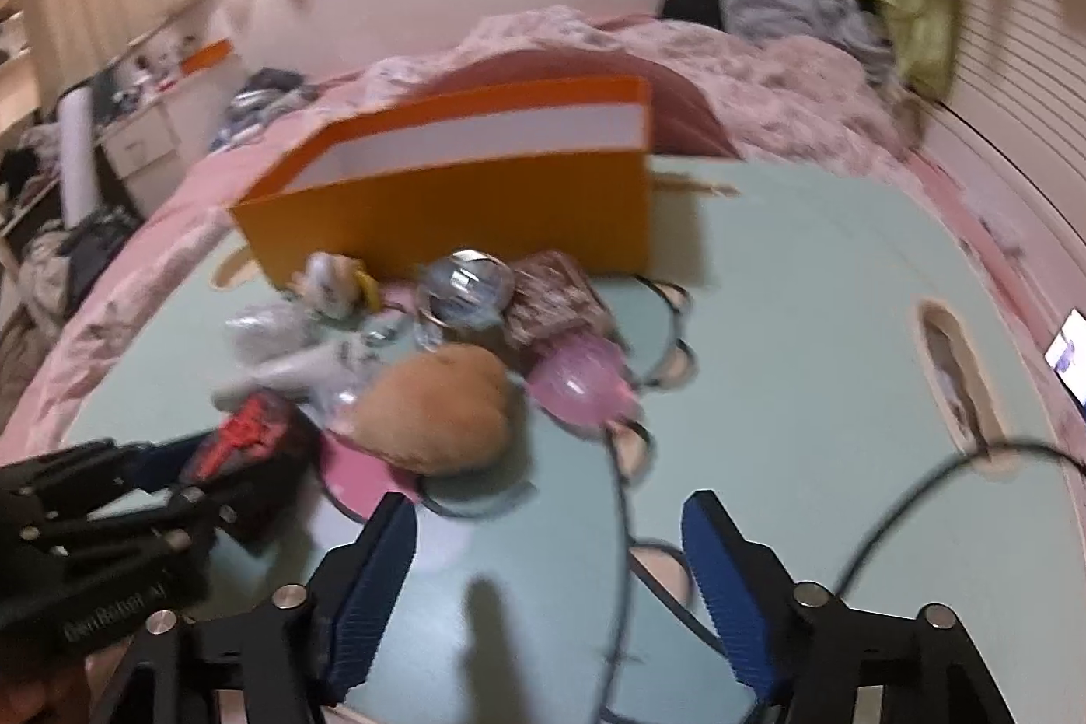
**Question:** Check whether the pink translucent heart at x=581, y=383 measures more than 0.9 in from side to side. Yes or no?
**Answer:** Yes

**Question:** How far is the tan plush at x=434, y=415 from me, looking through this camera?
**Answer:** 5.7 in

